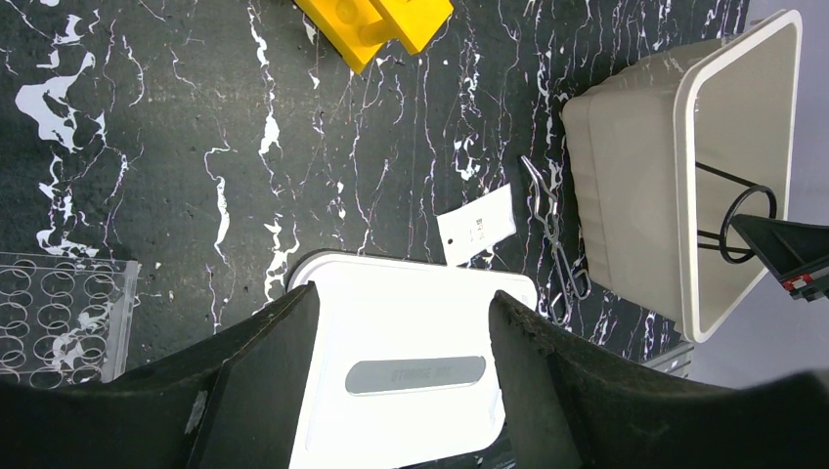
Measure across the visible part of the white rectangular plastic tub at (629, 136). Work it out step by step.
Actual span ≈ 25.1 cm
Opposite edges: (570, 162), (788, 179)
Apparent span = √((788 - 570)² + (179 - 162)²) = 219 px
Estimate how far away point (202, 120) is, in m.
0.282
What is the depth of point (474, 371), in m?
0.460
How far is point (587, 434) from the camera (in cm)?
6.7
